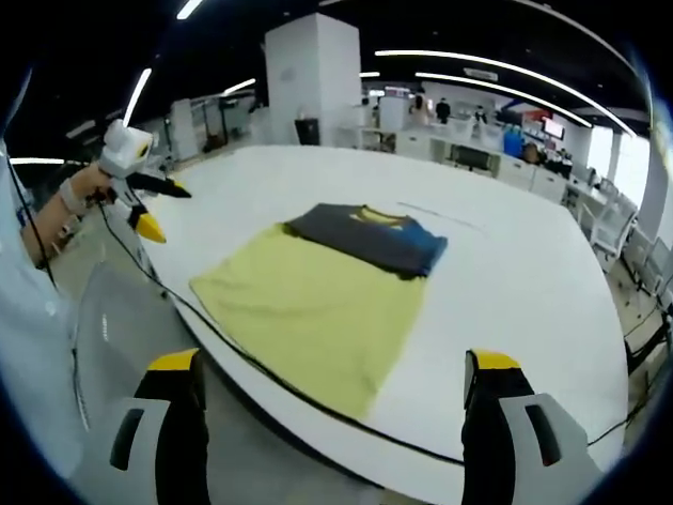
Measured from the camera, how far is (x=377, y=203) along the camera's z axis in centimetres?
61.2

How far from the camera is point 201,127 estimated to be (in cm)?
461.1

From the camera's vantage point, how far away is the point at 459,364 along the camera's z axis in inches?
9.15

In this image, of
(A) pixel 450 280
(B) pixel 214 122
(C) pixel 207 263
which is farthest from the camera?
(B) pixel 214 122

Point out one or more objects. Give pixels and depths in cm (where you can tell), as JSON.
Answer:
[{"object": "garment", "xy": [316, 295], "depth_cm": 34.4}, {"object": "cable", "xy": [264, 371]}]

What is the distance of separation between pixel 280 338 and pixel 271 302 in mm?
70

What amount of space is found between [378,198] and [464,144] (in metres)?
1.924

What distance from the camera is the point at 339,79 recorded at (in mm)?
2466

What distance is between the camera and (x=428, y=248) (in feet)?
1.355

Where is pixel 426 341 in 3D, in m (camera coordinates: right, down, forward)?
(0.120, 0.118, 0.267)

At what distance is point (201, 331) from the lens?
0.287m

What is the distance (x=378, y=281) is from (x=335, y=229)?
0.581 feet

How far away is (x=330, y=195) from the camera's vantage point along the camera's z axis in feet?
2.212

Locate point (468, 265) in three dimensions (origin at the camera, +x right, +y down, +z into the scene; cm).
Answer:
(25.4, 2.5, 38.4)

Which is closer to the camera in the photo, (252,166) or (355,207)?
(355,207)

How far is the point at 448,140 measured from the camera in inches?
76.73

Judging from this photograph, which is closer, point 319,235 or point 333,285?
point 333,285

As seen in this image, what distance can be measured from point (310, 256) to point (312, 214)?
0.163 metres
